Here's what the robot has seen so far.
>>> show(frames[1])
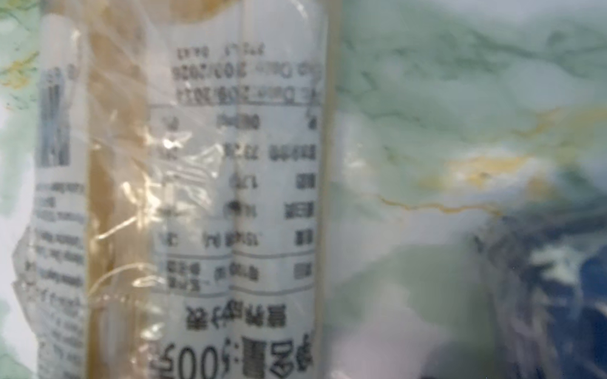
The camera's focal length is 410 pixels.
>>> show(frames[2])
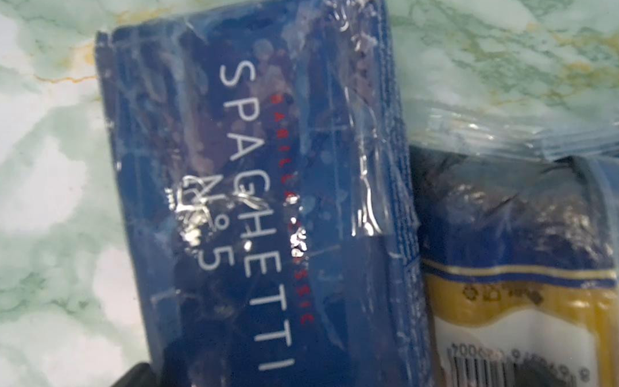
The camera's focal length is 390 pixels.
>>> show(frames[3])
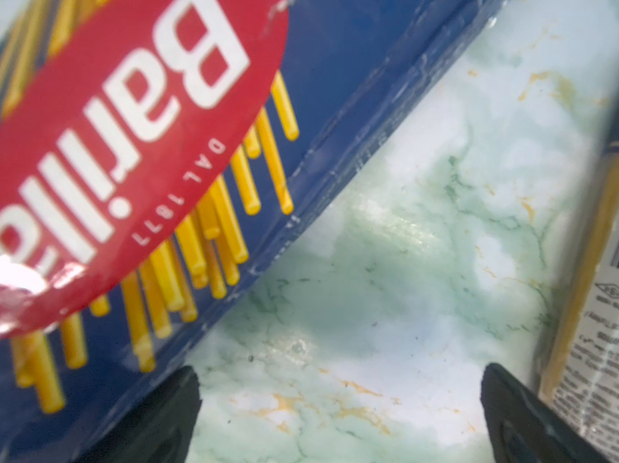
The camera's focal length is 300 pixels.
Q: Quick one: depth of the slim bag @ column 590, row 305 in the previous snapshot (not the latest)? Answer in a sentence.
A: The slim bag @ column 590, row 305 in the previous snapshot (not the latest) appears at a camera distance of 0.086 meters.
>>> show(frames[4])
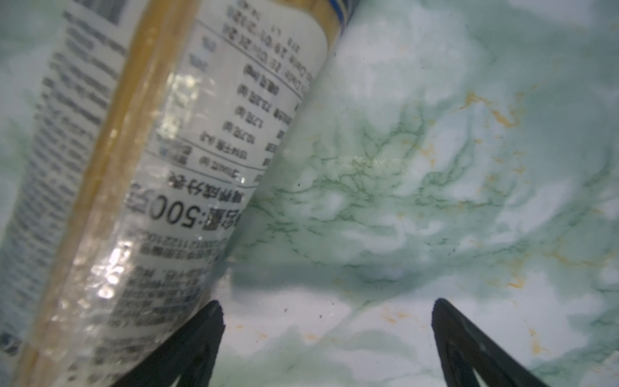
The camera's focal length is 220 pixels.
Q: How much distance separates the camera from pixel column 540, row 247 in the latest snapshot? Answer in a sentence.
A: From the lens, pixel column 540, row 247 in the latest snapshot is about 0.110 meters away.
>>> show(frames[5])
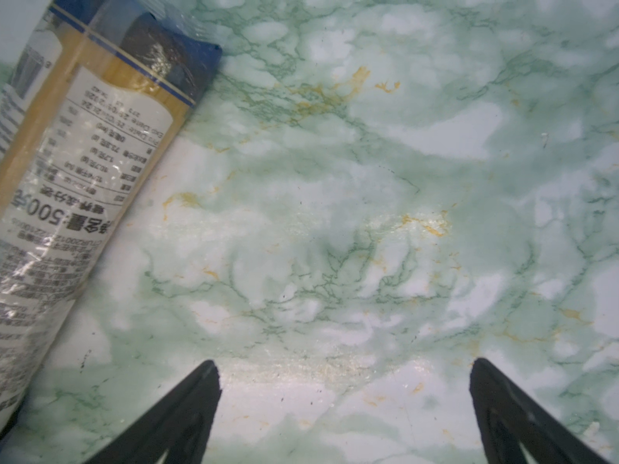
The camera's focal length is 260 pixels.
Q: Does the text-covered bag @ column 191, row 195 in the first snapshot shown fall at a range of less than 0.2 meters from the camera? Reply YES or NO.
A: YES
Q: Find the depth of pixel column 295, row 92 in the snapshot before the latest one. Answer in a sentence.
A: Pixel column 295, row 92 in the snapshot before the latest one lies at roughly 0.068 meters from the camera.
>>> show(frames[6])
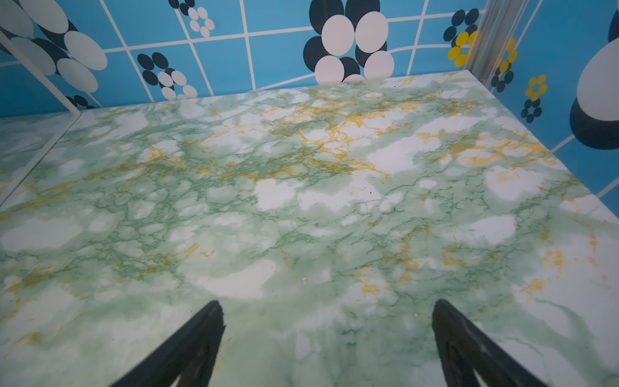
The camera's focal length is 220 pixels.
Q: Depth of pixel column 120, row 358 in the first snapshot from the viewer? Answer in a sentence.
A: The camera is separated from pixel column 120, row 358 in the first snapshot by 0.084 meters.
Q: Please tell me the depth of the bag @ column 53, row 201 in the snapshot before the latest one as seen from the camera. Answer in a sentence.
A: The distance between the lens and the bag @ column 53, row 201 in the snapshot before the latest one is 0.136 meters.
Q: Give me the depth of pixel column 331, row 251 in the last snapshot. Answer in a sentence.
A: The distance between the lens and pixel column 331, row 251 in the last snapshot is 0.188 meters.
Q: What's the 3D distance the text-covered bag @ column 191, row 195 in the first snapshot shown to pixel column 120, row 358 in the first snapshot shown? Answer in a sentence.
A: The vector from the text-covered bag @ column 191, row 195 in the first snapshot shown to pixel column 120, row 358 in the first snapshot shown has a length of 0.037 meters.
